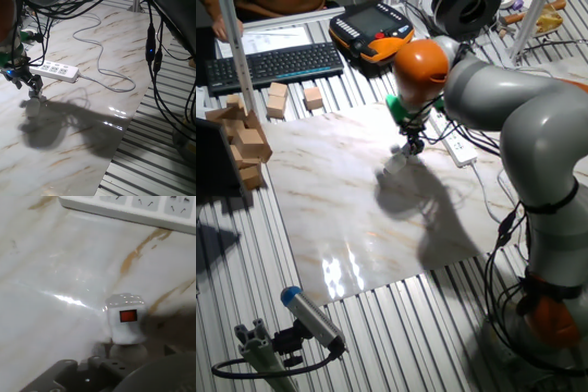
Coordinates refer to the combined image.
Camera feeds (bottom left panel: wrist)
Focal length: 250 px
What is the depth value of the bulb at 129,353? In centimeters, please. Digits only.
28.5
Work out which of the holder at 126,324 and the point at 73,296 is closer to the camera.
holder at 126,324
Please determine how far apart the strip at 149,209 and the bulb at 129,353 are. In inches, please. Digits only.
7.1
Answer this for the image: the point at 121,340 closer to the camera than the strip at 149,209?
Yes.
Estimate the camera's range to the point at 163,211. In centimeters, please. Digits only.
31.6
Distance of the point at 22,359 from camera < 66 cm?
Yes.
